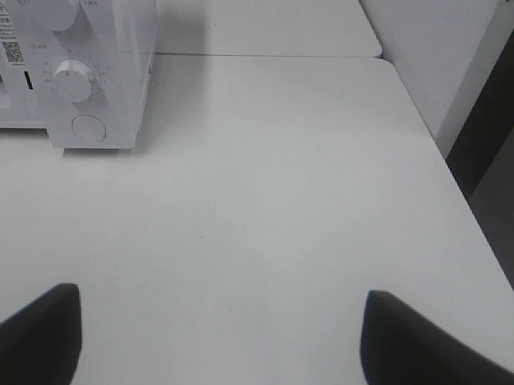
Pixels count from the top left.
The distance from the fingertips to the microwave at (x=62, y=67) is 38.1 centimeters.
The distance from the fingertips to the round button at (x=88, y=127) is 41.7 centimeters.
